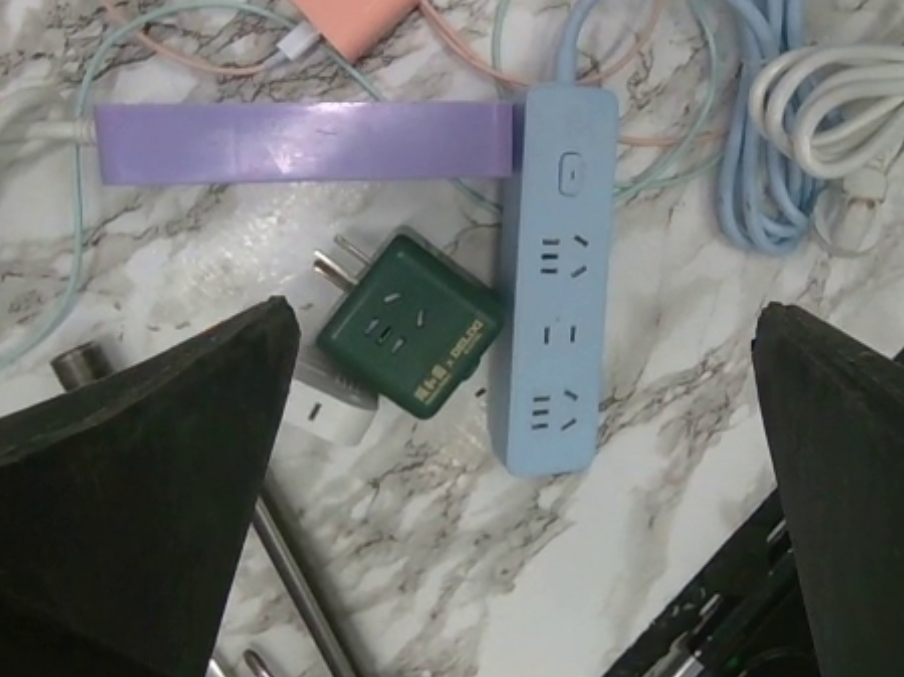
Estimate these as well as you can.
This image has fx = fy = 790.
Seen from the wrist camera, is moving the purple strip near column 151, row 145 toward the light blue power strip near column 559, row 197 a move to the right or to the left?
right
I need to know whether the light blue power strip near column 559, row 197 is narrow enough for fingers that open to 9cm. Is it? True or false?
true
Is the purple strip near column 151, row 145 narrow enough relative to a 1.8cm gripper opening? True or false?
false
